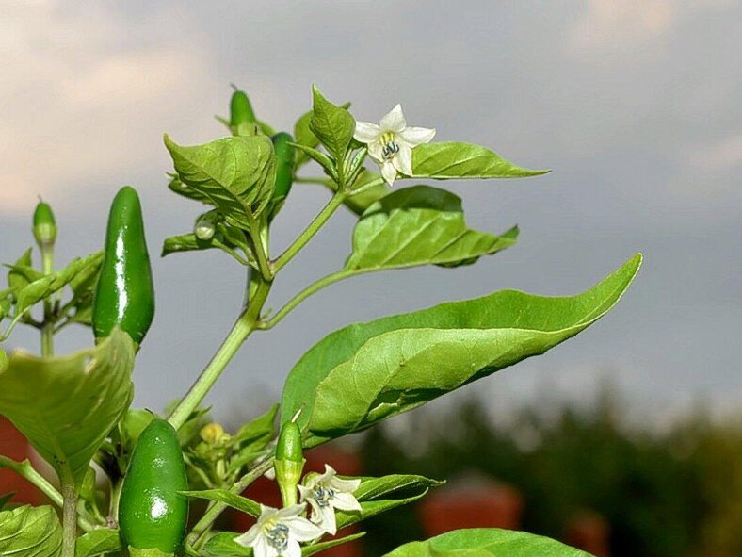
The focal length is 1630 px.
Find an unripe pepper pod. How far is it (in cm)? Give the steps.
Location: (124, 272)
Endpoints: (122, 329), (126, 186)
Size in pixels = √((126 - 122)² + (329 - 186)²) = 143 px
Real size ≈ 4.2 cm
Depth = focal length × real size / size in pixels = 1630 × 4.2 / 143 = 47.9 cm
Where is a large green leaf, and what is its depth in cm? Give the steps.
Location: (431, 352)
Endpoints: (282, 403), (638, 268)
Size in pixels = √((638 - 282)² + (403 - 268)²) = 381 px
Real size ≈ 10.2 cm
Depth = focal length × real size / size in pixels = 1630 × 10.2 / 381 = 43.6 cm
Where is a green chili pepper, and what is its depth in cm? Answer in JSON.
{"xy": [152, 516], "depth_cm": 41.4}
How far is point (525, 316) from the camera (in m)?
0.444
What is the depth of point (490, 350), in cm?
42.7
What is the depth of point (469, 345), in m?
0.427
